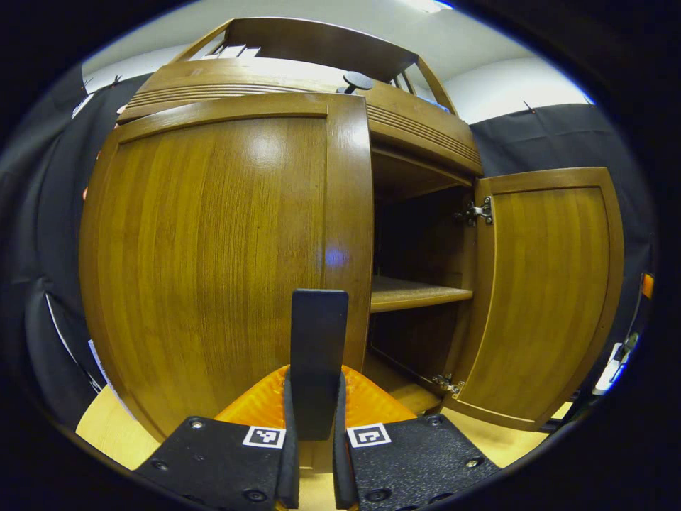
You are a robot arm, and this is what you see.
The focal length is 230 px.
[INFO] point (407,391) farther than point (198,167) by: 279 mm.
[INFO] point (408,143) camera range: 267 mm.
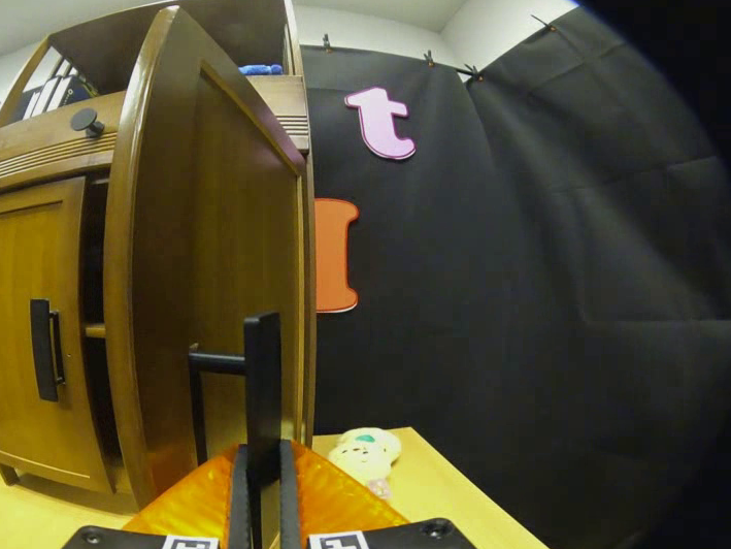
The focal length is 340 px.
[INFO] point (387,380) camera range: 902 mm.
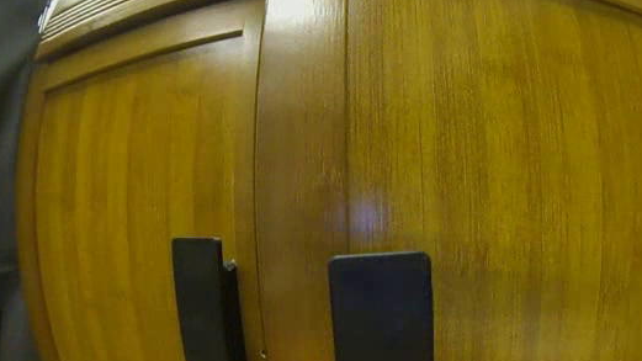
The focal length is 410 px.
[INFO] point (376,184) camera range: 178 mm.
